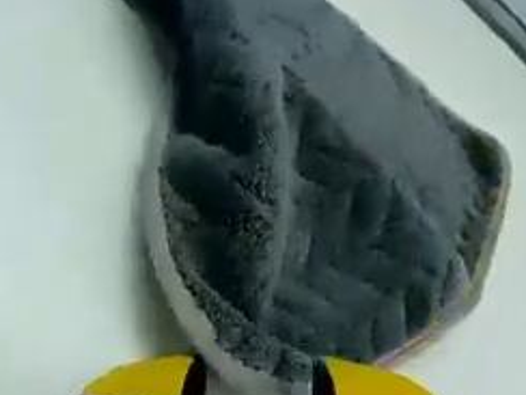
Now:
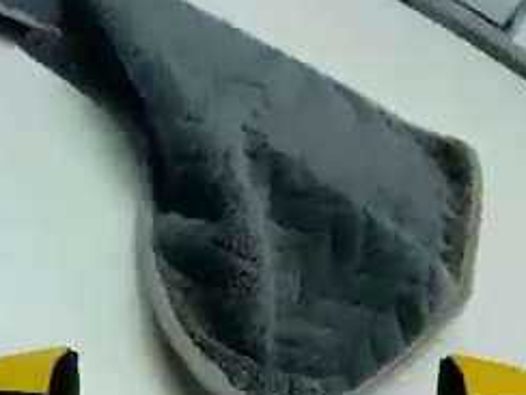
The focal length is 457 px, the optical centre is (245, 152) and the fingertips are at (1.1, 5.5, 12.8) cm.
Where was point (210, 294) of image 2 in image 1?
[215, 233]
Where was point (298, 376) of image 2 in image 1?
[290, 347]
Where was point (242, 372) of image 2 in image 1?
[233, 329]
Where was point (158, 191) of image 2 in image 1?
[181, 110]
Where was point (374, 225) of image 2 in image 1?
[399, 201]
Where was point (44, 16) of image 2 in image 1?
out of view
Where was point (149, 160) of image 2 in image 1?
[176, 77]
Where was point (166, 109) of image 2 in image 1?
[212, 22]
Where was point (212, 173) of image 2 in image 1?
[249, 102]
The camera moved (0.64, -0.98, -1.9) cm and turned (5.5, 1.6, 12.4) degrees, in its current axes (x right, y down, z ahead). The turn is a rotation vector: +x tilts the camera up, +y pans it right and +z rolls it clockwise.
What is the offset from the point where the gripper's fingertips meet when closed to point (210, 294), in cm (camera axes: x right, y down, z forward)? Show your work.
Match in image 1: (215, 233)
Lens distortion: too large to triangulate
Depth ≈ 16.4 cm
Right of the camera ≈ -1.3 cm
Down from the camera ≈ 5.3 cm
From the fingertips = (right, down, depth) - fingertips = (-1.3, 5.3, 16.4) - (1.1, 5.5, 12.8) = (-2.4, -0.2, 3.6) cm
Between the fingers? no
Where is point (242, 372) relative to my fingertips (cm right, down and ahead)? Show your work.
Match in image 1: (233, 329)
Lens distortion: too large to triangulate
Depth ≈ 14.0 cm
Right of the camera ≈ -0.1 cm
Down from the camera ≈ 7.3 cm
From the fingertips = (right, down, depth) - fingertips = (-0.1, 7.3, 14.0) - (1.1, 5.5, 12.8) = (-1.2, 1.8, 1.2) cm
Between the fingers? maybe
